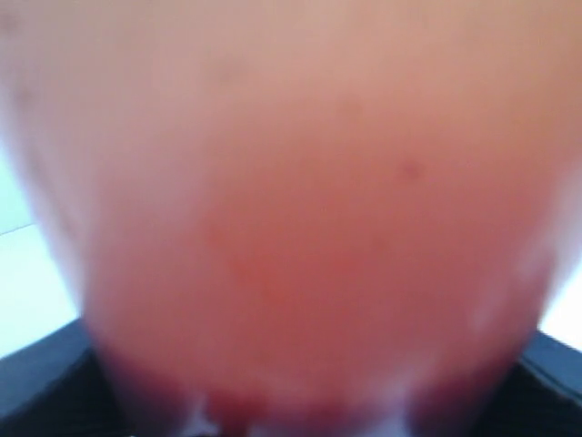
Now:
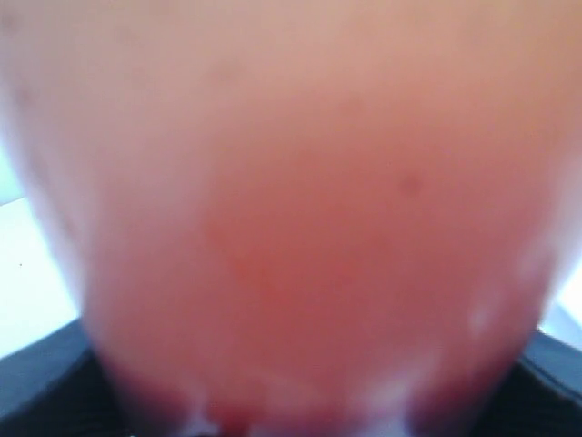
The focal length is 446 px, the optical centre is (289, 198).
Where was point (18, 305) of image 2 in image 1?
out of view
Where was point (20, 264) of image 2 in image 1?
out of view
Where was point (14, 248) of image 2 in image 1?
out of view
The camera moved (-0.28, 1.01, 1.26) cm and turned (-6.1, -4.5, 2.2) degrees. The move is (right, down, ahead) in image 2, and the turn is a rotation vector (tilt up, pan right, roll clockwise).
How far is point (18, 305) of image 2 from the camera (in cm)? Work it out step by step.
Match in image 1: out of view, so can't triangulate
Depth by eye ≈ 38.4 cm
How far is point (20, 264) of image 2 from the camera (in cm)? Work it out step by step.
Match in image 1: out of view, so can't triangulate
Depth by eye ≈ 42.5 cm
